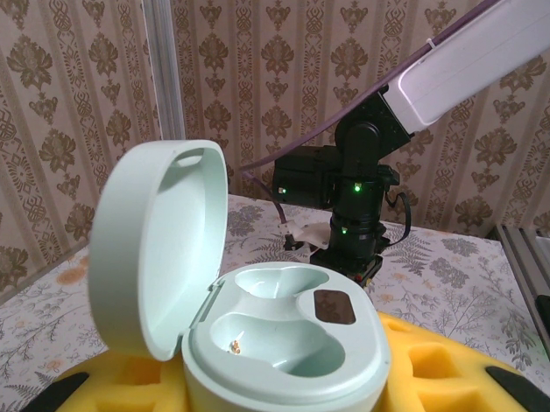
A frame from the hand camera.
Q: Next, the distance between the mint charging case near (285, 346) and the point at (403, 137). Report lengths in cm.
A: Around 29.2 centimeters.
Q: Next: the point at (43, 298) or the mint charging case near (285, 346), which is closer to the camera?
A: The mint charging case near (285, 346).
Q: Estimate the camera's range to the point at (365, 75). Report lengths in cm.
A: Around 63.2 centimeters.
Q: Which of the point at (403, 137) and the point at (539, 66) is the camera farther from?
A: The point at (539, 66).
